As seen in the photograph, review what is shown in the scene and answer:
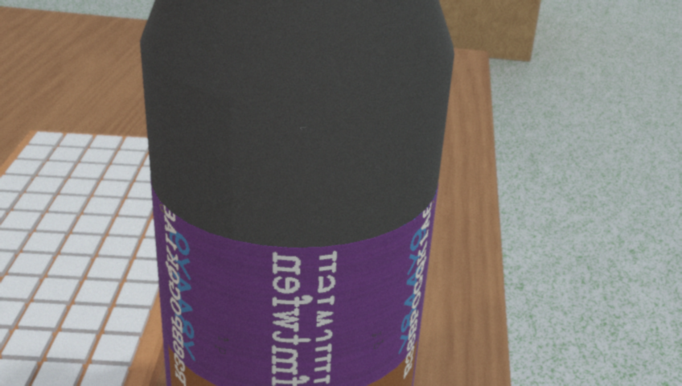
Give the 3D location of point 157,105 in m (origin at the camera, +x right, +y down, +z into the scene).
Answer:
(-0.042, -0.020, 0.184)

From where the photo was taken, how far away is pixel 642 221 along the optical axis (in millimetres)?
1916

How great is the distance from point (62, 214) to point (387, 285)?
286 millimetres

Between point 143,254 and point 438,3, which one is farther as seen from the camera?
point 143,254

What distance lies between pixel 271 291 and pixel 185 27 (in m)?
0.063

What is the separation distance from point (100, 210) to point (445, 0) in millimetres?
2427

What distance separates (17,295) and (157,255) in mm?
192

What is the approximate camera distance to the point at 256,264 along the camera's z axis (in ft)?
0.615

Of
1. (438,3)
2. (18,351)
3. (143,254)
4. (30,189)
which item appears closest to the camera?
(438,3)

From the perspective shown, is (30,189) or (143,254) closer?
(143,254)

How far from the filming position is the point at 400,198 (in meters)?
0.189

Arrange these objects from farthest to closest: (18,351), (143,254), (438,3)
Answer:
(143,254) → (18,351) → (438,3)

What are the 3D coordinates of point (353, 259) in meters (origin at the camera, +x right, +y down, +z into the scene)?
(0.003, 0.015, 0.190)

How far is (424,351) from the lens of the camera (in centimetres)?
38.2

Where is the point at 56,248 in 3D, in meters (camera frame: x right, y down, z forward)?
(-0.143, 0.028, 0.410)

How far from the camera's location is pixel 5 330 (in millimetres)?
354

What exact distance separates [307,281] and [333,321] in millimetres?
14

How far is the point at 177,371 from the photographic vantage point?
0.223 m

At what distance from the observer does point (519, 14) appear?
2.718 meters

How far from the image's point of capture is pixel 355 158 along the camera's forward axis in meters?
0.176

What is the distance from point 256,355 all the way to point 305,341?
0.043 feet

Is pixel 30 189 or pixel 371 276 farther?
pixel 30 189

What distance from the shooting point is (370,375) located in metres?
0.213
